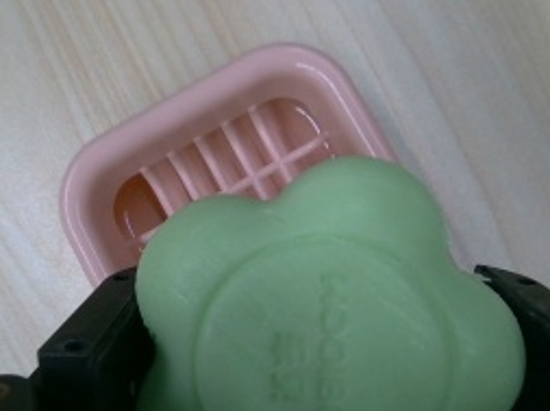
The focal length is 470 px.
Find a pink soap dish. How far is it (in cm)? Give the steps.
Location: (275, 116)
Opposite edges: (61, 214), (356, 92)
Apparent size = √((356 - 61)² + (214 - 92)²) = 319 px
Actual size ≈ 8.3 cm
Depth = focal length · actual size / apparent size = 470 · 8.3 / 319 = 12.2 cm
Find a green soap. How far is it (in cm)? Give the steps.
Location: (338, 368)
Opposite edges: (155, 338), (520, 338)
Apparent size = 520 - 155 = 365 px
Actual size ≈ 5.6 cm
Depth = focal length · actual size / apparent size = 470 · 5.6 / 365 = 7.2 cm
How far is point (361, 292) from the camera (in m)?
0.066
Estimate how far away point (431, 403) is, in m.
0.066
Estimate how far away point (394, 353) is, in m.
0.066
